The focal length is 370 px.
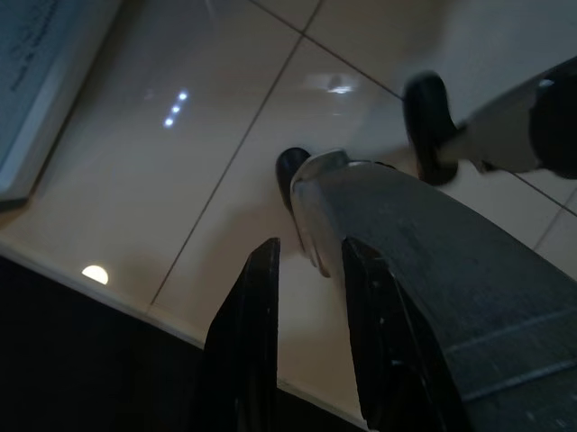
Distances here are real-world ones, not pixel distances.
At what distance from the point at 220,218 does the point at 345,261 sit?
53.2cm

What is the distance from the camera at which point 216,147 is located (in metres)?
0.601

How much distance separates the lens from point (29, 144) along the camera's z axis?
0.508m

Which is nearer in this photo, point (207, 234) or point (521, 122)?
point (521, 122)

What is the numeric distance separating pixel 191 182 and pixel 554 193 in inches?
25.52

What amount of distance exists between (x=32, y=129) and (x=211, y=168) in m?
0.253

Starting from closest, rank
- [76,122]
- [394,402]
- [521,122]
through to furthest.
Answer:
[394,402] → [521,122] → [76,122]

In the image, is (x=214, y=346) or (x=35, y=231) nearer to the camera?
(x=214, y=346)

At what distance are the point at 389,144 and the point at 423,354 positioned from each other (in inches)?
23.37

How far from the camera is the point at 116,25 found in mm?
525

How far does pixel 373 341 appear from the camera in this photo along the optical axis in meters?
0.074

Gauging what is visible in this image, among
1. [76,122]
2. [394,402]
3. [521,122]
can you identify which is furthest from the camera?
[76,122]

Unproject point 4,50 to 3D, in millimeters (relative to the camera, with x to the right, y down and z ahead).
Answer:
(-324, -185, 408)

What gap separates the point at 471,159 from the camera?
0.450 meters

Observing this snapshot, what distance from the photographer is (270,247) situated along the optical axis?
0.103 meters

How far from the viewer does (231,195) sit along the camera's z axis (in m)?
0.618

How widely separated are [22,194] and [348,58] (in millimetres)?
566

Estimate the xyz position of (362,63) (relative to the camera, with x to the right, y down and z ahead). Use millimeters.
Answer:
(117, -249, 597)

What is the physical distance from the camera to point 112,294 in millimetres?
624

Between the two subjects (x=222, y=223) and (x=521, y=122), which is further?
(x=222, y=223)

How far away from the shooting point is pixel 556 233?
674 mm

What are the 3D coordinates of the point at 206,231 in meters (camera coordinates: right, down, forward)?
(-0.147, 0.030, 0.624)

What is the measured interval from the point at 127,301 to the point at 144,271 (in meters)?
0.066
